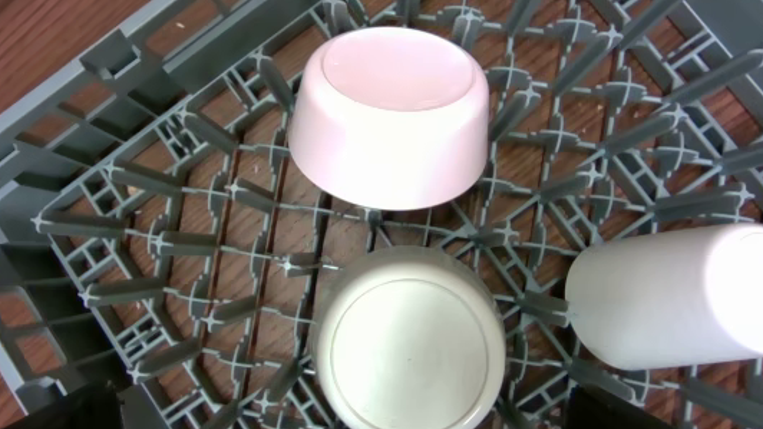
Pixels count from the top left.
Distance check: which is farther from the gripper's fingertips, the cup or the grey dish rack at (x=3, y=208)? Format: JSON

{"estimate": "grey dish rack"}

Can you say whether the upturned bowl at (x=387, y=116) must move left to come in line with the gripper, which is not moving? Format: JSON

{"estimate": true}

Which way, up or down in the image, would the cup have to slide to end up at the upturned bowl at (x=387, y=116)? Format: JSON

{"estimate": "up"}

